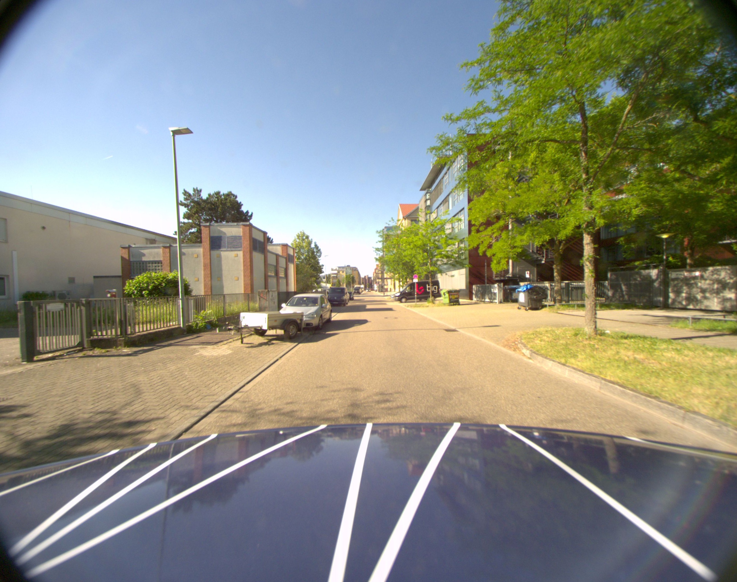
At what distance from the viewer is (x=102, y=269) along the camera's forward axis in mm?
22643

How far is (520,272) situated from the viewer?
2520cm

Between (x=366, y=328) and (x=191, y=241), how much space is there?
92.0 ft

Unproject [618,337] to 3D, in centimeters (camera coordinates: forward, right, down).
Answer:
(757, 726, 128)

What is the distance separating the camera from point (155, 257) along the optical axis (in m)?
17.7

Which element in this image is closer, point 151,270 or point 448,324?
point 448,324

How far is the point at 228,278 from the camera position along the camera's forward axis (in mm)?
17832

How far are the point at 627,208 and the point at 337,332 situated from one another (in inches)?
543

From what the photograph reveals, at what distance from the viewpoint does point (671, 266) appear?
15752mm

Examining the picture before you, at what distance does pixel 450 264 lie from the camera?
933 inches

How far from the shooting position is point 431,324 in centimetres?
1218

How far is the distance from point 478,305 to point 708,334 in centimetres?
1310

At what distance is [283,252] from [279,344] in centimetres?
1953

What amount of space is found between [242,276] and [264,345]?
1156cm

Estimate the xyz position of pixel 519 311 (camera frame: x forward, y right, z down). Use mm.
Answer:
(15466, 8960, 1082)

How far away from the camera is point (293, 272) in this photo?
28150mm

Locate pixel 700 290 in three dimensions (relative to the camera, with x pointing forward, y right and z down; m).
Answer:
(12.66, 16.16, -0.16)

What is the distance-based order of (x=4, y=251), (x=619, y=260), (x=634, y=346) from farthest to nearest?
1. (x=619, y=260)
2. (x=4, y=251)
3. (x=634, y=346)

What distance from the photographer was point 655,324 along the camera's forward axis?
9950 millimetres

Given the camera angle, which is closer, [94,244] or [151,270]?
[151,270]

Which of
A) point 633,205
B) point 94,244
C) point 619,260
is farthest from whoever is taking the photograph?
point 619,260

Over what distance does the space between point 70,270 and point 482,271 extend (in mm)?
35546
